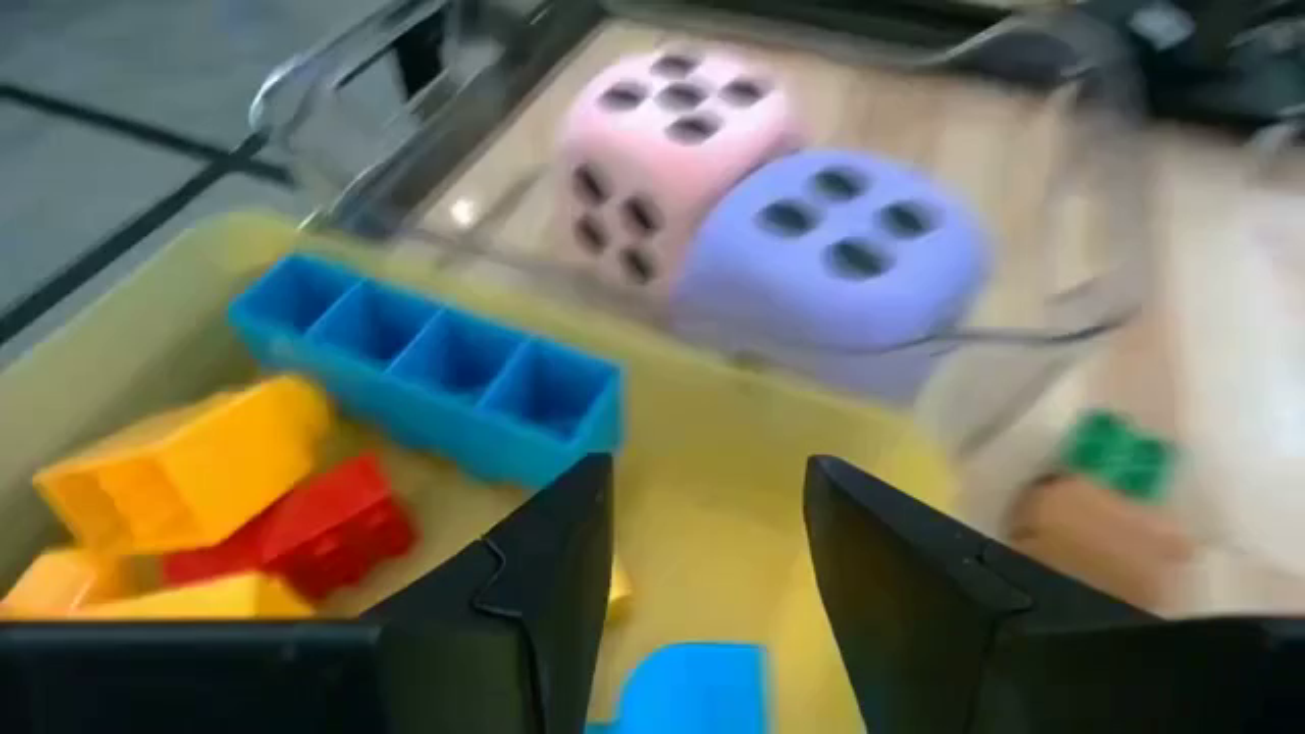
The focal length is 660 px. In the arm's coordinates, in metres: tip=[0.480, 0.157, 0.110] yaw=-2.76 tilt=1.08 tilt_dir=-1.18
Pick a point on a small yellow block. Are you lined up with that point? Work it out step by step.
Small yellow block: pixel (74, 578)
Spot straight below the gripper: (701, 661)
Offset right in the picture: about -0.180 m
Offset up in the picture: about 0.022 m
Picture right, in the arm's axes = (cos(yaw), sin(yaw)) = (cos(-2.76), sin(-2.76)) = (-0.928, -0.372)
Picture up, in the arm's axes = (-sin(yaw), cos(yaw)) = (0.372, -0.928)
Move = offset right * picture right + offset up * picture up = -0.180 * (-0.928, -0.372) + 0.022 * (0.372, -0.928) = (0.175, 0.047) m
Target = tip + move = (0.480, 0.157) + (0.175, 0.047) = (0.655, 0.204) m
Distance to move = sqrt(0.175^2 + 0.047^2) = 0.181 m
Lined up (within 0.02 m)? 0.181 >= 0.02, so no
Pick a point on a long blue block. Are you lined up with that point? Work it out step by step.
Long blue block: pixel (459, 368)
Spot straight below the gripper: (701, 661)
Offset right in the picture: about -0.075 m
Offset up in the picture: about 0.086 m
Picture right, in the arm's axes = (cos(yaw), sin(yaw)) = (cos(-2.76), sin(-2.76)) = (-0.928, -0.372)
Picture up, in the arm's axes = (-sin(yaw), cos(yaw)) = (0.372, -0.928)
Move = offset right * picture right + offset up * picture up = -0.075 * (-0.928, -0.372) + 0.086 * (0.372, -0.928) = (0.102, -0.052) m
Target = tip + move = (0.480, 0.157) + (0.102, -0.052) = (0.582, 0.105) m
Distance to move = sqrt(0.102^2 + (-0.052)^2) = 0.114 m
Lined up (within 0.02 m)? 0.114 >= 0.02, so no
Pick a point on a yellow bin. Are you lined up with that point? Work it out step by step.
Yellow bin: pixel (726, 425)
Spot straight below the gripper: (701, 661)
Offset right in the picture: about 0.010 m
Offset up in the picture: about 0.068 m
Picture right, in the arm's axes = (cos(yaw), sin(yaw)) = (cos(-2.76), sin(-2.76)) = (-0.928, -0.372)
Picture up, in the arm's axes = (-sin(yaw), cos(yaw)) = (0.372, -0.928)
Move = offset right * picture right + offset up * picture up = 0.010 * (-0.928, -0.372) + 0.068 * (0.372, -0.928) = (0.016, -0.067) m
Target = tip + move = (0.480, 0.157) + (0.016, -0.067) = (0.496, 0.090) m
Distance to move = sqrt(0.016^2 + (-0.067)^2) = 0.069 m
Lined up (within 0.02 m)? 0.069 >= 0.02, so no
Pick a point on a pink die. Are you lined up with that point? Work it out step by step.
Pink die: pixel (682, 119)
Spot straight below the gripper: (701, 661)
Offset right in the picture: about -0.002 m
Offset up in the picture: about 0.170 m
Picture right, in the arm's axes = (cos(yaw), sin(yaw)) = (cos(-2.76), sin(-2.76)) = (-0.928, -0.372)
Picture up, in the arm's axes = (-sin(yaw), cos(yaw)) = (0.372, -0.928)
Move = offset right * picture right + offset up * picture up = -0.002 * (-0.928, -0.372) + 0.170 * (0.372, -0.928) = (0.065, -0.157) m
Target = tip + move = (0.480, 0.157) + (0.065, -0.157) = (0.545, 0.000) m
Distance to move = sqrt(0.065^2 + (-0.157)^2) = 0.170 m
Lined up (within 0.02 m)? 0.170 >= 0.02, so no
